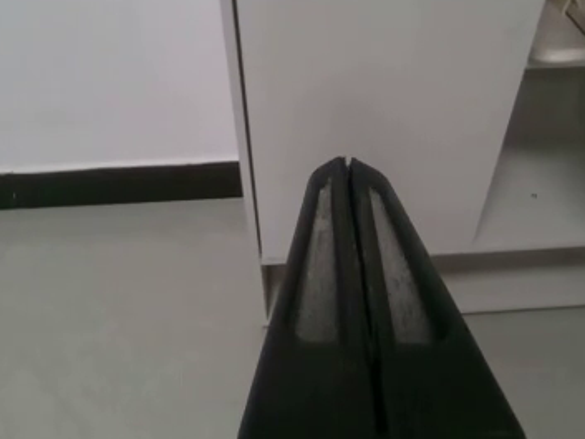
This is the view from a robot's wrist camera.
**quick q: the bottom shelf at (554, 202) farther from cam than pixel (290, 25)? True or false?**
True

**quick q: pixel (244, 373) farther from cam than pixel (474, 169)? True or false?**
True

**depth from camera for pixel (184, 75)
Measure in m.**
0.836 meters

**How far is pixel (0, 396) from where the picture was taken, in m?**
0.763 meters

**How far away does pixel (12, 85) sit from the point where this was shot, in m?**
0.832 meters

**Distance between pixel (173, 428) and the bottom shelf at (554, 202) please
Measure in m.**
0.616 meters

